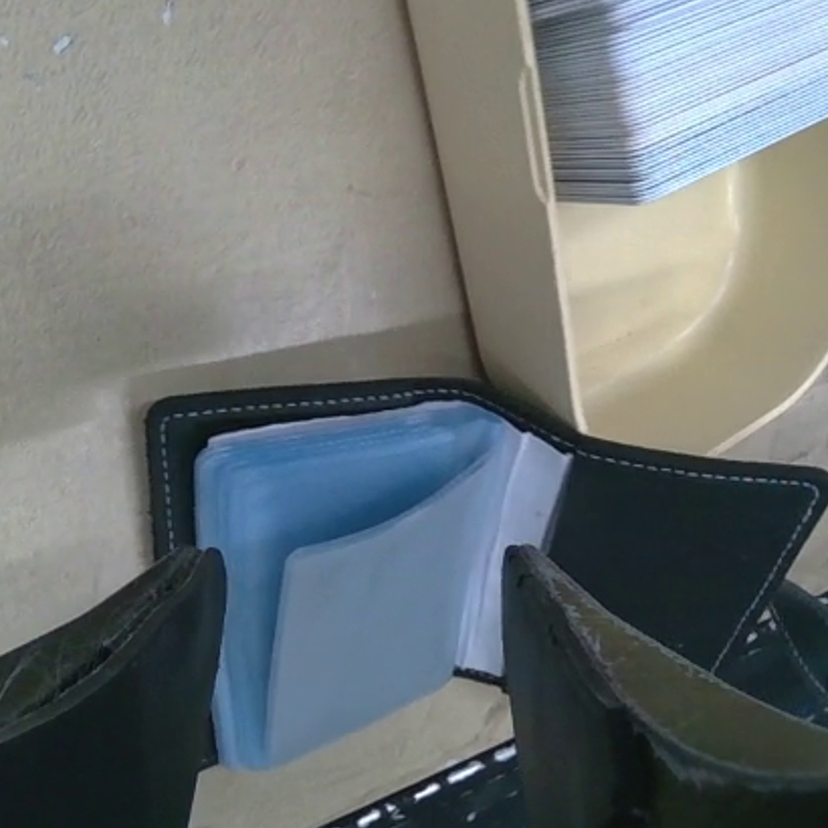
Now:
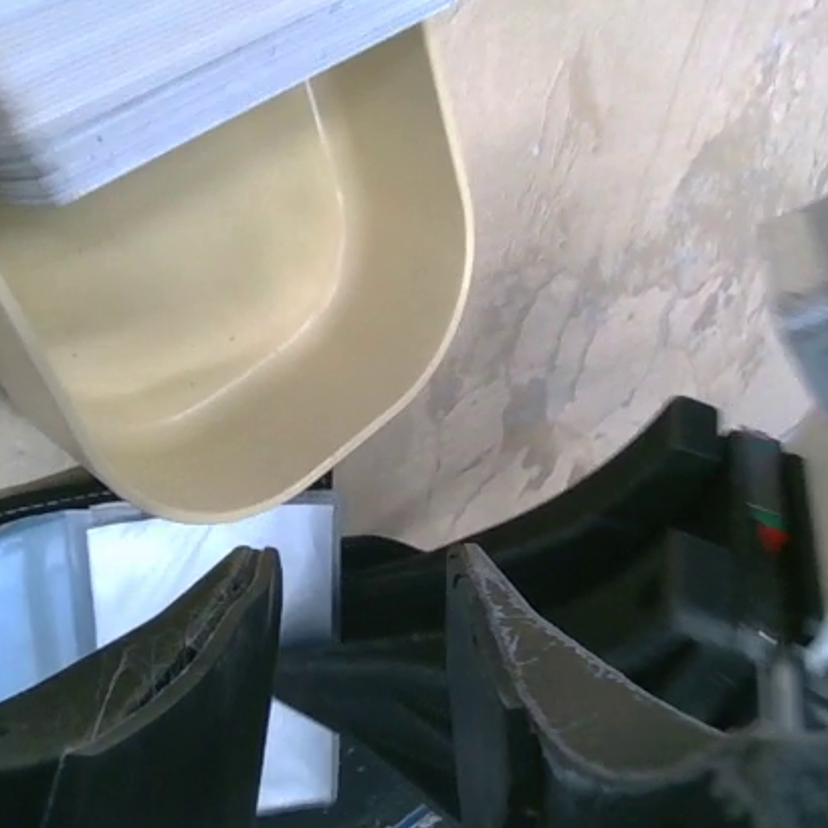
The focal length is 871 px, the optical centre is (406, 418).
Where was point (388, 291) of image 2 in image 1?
[792, 287]
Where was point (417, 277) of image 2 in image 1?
[826, 277]
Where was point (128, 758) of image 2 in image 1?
on the gripper
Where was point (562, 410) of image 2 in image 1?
out of view
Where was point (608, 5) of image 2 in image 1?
out of view
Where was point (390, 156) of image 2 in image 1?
[822, 170]
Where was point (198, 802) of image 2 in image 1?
on the gripper
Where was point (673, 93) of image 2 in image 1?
out of view
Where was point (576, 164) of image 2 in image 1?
out of view
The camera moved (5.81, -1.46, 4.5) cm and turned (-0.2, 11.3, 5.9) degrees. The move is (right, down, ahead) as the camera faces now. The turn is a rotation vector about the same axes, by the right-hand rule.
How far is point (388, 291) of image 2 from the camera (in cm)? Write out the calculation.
In image 1: (792, 287)
Lens distortion: small
Corrected for the turn = (792, 287) rotated by (0.2, -11.3, -5.9) degrees = (587, 264)
Disparity in x = 587 - 388 = 199 px
Pixels from centre = 587 - 406 = 181 px
Depth = (focal length × move right - pixels from centre × move ahead) / disparity = (871 × 5.81 - 181 × 4.5) / 199 = (5060.51 - 814.5) / 199 = 4246.01 / 199 = 21.3 cm
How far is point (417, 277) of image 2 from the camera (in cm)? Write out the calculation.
In image 1: (826, 277)
Lens distortion: small
Corrected for the turn = (826, 277) rotated by (0.2, -11.3, -5.9) degrees = (616, 253)
Disparity in x = 616 - 417 = 199 px
Pixels from centre = 616 - 406 = 210 px
Depth = (focal length × move right - pixels from centre × move ahead) / disparity = (871 × 5.81 - 210 × 4.5) / 199 = (5060.51 - 945) / 199 = 4115.51 / 199 = 20.7 cm
